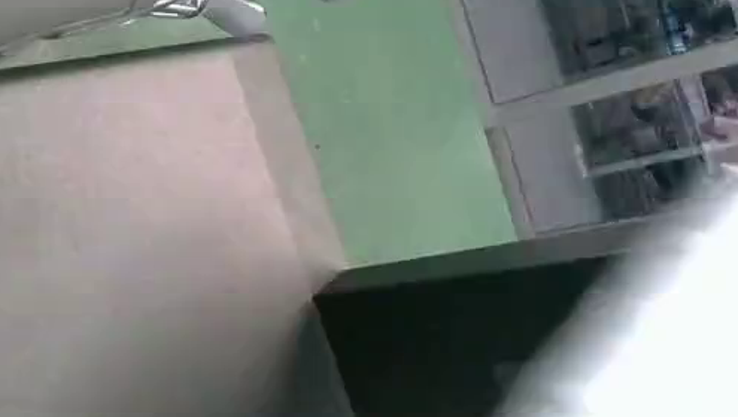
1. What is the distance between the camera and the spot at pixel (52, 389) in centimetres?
Around 21.7 cm
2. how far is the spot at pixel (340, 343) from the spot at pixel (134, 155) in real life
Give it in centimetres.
Around 15.3 cm
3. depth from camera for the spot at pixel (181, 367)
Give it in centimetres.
Around 26.7 cm
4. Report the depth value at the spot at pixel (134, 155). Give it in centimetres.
Around 26.3 cm
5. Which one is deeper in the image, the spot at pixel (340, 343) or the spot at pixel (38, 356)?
The spot at pixel (340, 343)
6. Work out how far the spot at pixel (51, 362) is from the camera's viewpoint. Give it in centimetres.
Around 21.8 cm
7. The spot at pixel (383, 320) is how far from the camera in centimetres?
Around 33.1 cm
